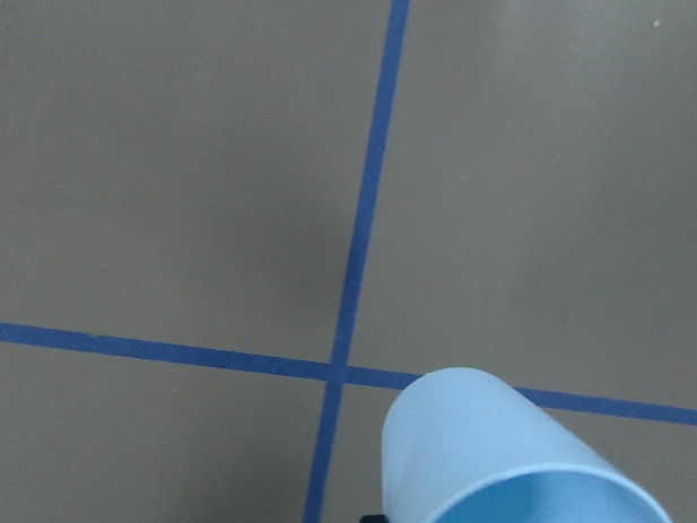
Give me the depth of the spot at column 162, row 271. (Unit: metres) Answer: about 0.288 metres
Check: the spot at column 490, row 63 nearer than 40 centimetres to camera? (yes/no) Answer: yes
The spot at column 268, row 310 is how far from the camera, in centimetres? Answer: about 29.6 centimetres
